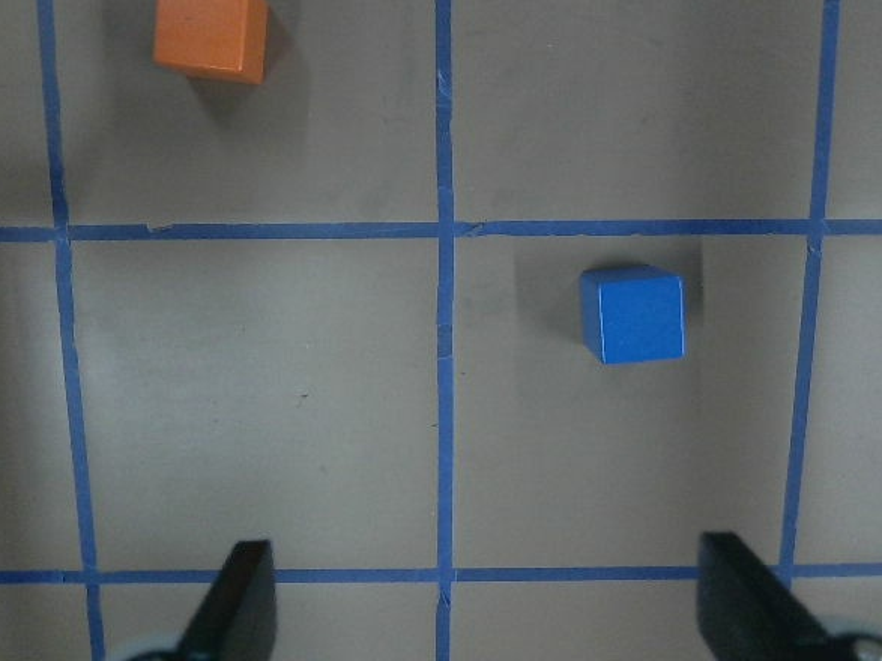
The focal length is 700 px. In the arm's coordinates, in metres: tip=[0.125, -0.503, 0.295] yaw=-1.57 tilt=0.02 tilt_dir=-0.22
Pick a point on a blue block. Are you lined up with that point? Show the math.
Blue block: pixel (631, 307)
Going straight down, the gripper lands at: (448, 345)
Error right in the image ≈ 0.105 m
Error up in the image ≈ 0.028 m
Image right, in the arm's axes = (cos(yaw), sin(yaw)) = (cos(-1.57), sin(-1.57)) = (0.001, -1.000)
Image up, in the arm's axes = (-sin(yaw), cos(yaw)) = (1.000, 0.001)
Move = error right · image right + error up · image up = 0.105 · (0.001, -1.000) + 0.028 · (1.000, 0.001) = (0.028, -0.105) m
Target = tip + move = (0.125, -0.503) + (0.028, -0.105) = (0.153, -0.608) m
Distance to move = √(0.028² + (-0.105)²) = 0.109 m
Lined up (within 0.02 m)? 0.109 ≥ 0.02, so no
